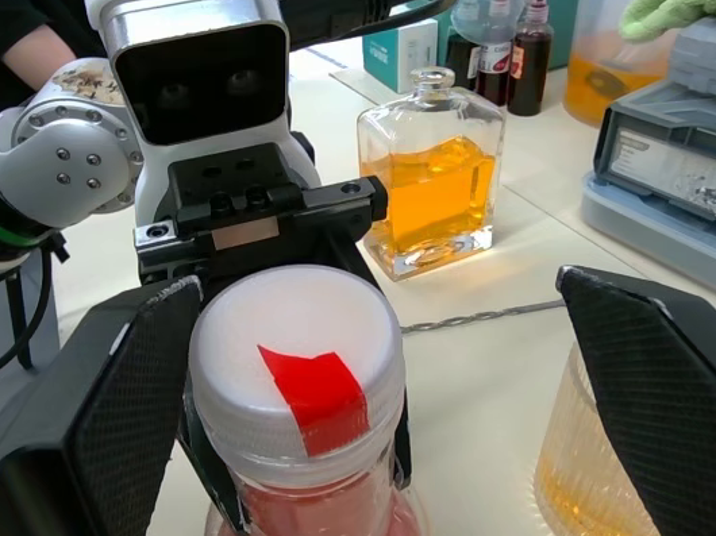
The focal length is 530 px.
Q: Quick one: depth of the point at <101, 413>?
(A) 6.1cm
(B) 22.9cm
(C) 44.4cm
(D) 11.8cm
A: (A) 6.1cm
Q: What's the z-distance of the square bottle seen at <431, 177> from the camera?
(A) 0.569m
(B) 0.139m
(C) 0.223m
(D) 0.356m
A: (D) 0.356m
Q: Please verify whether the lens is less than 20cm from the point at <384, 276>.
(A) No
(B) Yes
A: (A) No
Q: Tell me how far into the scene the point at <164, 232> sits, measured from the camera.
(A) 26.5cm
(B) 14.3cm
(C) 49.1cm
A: (B) 14.3cm
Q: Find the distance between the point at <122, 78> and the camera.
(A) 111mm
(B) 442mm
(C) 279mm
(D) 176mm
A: (A) 111mm
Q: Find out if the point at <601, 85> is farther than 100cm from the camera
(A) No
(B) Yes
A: (A) No
